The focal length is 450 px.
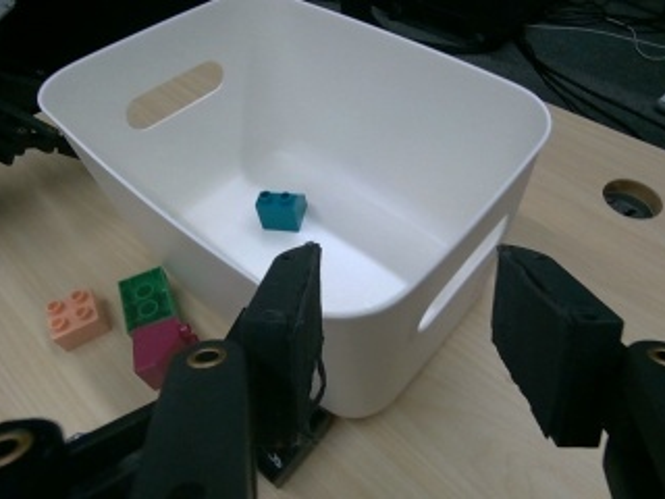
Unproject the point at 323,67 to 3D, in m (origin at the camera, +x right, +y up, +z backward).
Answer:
(-0.006, 0.139, -0.345)

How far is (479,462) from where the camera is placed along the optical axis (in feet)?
0.859

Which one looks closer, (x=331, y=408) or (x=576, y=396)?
(x=576, y=396)

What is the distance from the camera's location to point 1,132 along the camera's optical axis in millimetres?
348

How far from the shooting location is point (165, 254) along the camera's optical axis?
299 millimetres

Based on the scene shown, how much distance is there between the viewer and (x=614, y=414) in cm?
6.7

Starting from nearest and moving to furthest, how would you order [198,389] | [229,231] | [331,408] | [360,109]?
[198,389] → [331,408] → [360,109] → [229,231]

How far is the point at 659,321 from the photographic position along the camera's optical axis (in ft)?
0.997

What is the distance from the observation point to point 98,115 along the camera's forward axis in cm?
31.0

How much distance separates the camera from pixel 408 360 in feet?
0.776

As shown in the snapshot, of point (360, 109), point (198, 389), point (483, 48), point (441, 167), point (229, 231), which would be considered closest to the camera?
point (198, 389)

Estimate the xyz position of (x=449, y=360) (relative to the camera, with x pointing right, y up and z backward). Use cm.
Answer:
(8.0, -7.6, -30.2)

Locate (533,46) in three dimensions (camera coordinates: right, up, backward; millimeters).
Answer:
(784, 793, -1696)

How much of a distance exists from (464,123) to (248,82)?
0.629 ft

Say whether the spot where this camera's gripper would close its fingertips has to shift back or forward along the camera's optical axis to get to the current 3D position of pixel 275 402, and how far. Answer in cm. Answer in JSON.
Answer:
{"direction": "back", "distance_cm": 3.6}

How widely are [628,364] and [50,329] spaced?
354 millimetres

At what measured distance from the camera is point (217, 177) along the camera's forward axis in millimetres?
407

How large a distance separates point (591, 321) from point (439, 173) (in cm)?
26.8

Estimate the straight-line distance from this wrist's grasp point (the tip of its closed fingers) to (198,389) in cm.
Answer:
6.2

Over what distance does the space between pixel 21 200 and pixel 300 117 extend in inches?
10.58

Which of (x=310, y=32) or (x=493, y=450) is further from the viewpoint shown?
(x=310, y=32)

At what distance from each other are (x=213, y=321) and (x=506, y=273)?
28.2cm

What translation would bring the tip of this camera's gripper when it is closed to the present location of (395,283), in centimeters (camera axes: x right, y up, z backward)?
(3.0, -1.9, -22.8)

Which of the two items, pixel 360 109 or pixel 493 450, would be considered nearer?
pixel 493 450

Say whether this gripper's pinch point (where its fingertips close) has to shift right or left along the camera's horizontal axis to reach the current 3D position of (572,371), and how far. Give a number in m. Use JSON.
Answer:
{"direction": "right", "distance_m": 0.020}

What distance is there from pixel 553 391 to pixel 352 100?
0.307 m

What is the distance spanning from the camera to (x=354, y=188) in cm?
39.9
